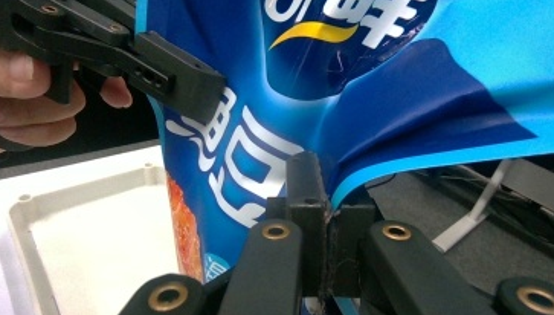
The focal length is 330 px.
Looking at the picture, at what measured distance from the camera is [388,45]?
9.1 cm

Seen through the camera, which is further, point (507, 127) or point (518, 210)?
point (518, 210)

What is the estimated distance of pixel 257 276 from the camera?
0.059 m

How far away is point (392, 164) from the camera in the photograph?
0.081m

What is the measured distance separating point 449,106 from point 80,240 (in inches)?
18.59

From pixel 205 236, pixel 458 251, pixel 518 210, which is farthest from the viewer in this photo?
pixel 518 210

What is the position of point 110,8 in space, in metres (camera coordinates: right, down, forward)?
(-0.076, -0.068, 0.155)

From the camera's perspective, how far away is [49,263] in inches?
15.48

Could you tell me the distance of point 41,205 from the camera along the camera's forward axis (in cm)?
44.0

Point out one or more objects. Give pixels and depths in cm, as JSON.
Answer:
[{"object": "bag", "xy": [302, 97], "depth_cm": 10.9}]

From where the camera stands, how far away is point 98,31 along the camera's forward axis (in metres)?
0.133

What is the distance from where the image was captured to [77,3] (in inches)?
5.52

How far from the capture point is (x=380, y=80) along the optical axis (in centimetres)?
9.1

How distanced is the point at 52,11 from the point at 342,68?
0.113 meters

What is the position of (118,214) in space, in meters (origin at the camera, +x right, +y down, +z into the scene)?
(-0.226, 0.082, 0.473)

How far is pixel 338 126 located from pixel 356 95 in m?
0.011

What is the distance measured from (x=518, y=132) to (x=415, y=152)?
2.1 centimetres

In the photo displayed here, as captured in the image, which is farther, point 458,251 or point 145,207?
point 458,251
